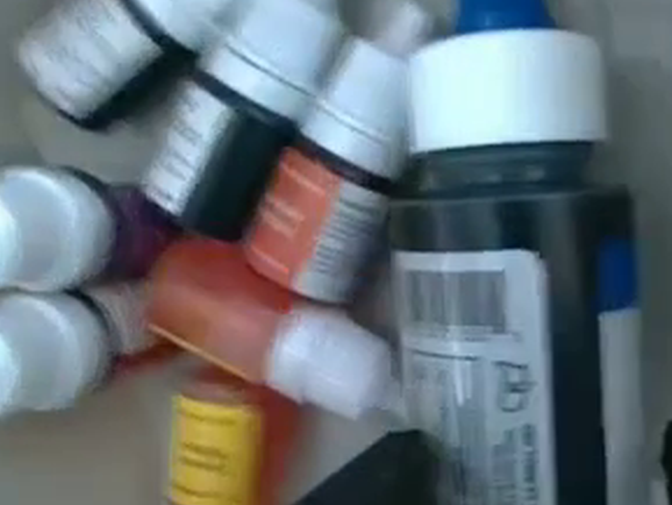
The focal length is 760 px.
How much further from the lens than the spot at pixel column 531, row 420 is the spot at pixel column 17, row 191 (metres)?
0.032 m

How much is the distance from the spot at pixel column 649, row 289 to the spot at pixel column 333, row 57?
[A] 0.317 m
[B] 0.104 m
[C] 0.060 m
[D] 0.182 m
C

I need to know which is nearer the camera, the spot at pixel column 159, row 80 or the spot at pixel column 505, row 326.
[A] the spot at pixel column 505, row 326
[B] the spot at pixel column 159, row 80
A

